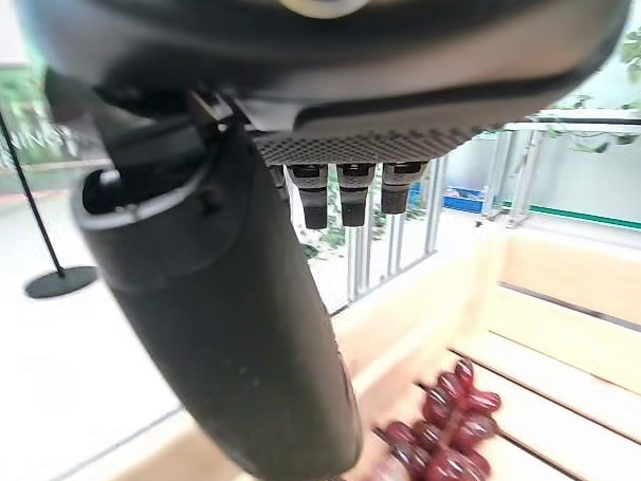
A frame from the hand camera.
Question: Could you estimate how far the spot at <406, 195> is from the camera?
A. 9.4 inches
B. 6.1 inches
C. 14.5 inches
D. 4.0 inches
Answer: B.

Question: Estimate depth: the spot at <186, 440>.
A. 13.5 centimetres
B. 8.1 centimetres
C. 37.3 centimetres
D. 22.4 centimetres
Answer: A.

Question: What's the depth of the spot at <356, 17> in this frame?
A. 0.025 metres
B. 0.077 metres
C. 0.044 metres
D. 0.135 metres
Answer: C.

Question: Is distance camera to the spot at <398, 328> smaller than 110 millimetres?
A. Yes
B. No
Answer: B.

